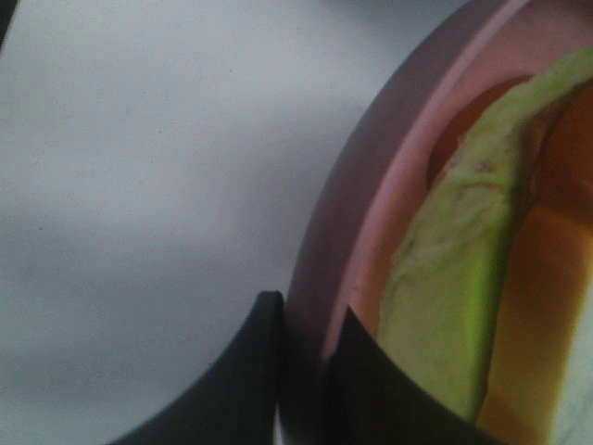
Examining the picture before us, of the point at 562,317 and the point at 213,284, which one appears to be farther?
the point at 213,284

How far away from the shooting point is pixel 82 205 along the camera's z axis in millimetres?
223

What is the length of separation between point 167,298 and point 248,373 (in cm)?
18.7

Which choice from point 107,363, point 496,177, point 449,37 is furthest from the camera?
point 107,363

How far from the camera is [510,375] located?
0.381ft

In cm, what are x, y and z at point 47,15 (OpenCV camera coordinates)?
(-10.7, -8.2, 20.1)

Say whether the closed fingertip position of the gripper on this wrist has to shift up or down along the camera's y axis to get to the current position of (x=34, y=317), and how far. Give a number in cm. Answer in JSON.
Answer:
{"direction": "down", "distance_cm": 2.3}

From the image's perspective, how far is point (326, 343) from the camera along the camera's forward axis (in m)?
0.088

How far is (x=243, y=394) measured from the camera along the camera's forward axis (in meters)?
0.072

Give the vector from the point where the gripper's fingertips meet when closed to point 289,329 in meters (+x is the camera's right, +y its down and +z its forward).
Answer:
(-0.001, -0.006, -0.026)

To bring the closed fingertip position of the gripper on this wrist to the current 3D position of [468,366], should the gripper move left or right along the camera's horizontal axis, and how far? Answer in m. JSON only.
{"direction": "right", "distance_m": 0.045}

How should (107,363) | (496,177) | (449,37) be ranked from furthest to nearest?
(107,363) > (496,177) > (449,37)

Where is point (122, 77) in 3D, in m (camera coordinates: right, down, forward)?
(-0.082, -0.060, 0.220)

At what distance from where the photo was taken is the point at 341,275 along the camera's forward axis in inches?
3.25

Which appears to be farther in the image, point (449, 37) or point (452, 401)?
point (452, 401)

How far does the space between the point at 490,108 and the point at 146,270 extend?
0.191 metres

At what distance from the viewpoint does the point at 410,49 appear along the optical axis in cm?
29.5

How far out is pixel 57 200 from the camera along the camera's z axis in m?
0.218

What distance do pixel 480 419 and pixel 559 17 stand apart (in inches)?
4.29

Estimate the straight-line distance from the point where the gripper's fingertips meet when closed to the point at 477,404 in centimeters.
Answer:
5.3

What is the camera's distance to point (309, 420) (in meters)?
0.087

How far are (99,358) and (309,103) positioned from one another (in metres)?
0.179

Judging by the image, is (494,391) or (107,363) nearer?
(494,391)

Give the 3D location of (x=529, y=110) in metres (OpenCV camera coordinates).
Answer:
(0.057, -0.023, 0.114)

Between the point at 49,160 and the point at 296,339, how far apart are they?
0.173m

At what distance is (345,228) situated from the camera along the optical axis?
8.4 cm
